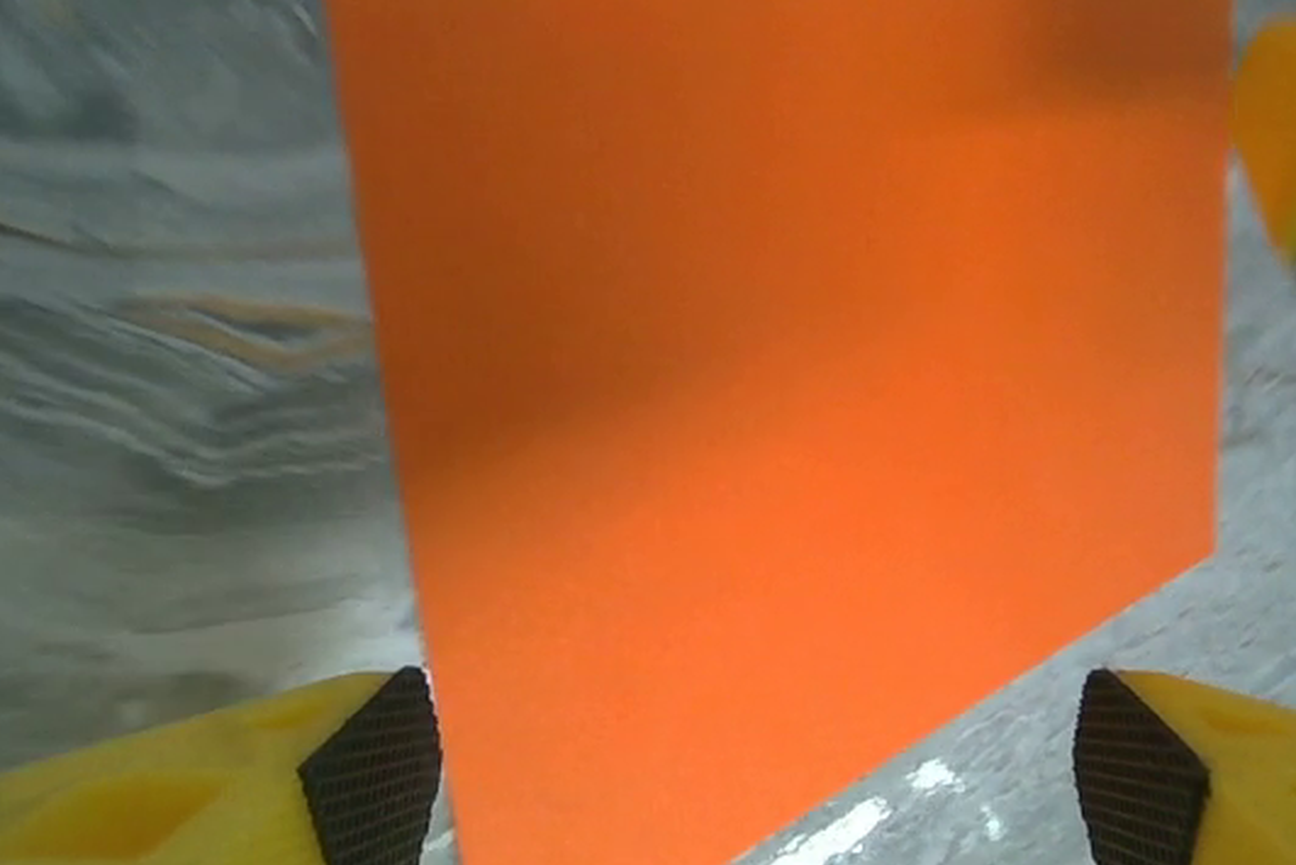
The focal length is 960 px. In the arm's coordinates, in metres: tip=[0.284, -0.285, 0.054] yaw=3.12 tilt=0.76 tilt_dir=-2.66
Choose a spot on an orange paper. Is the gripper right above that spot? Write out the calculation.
Orange paper: at (788, 108)
Spot straight below the gripper: (571, 618)
Gap right in the picture ≈ 0.034 m
Gap up in the picture ≈ 0.066 m
Picture right, in the arm's axes = (cos(yaw), sin(yaw)) = (cos(3.12), sin(3.12)) = (-1.000, 0.022)
Picture up, in the arm's axes = (-sin(yaw), cos(yaw)) = (-0.022, -1.000)
Move = gap right × picture right + gap up × picture up = 0.034 × (-1.000, 0.022) + 0.066 × (-0.022, -1.000) = (-0.035, -0.065) m
New position = tip + move = (0.284, -0.285) + (-0.035, -0.065) = (0.249, -0.350) m
Distance to move = √((-0.035)² + (-0.065)²) = 0.074 m
Lined up (within 0.02 m)? 0.074 ≥ 0.02, so no
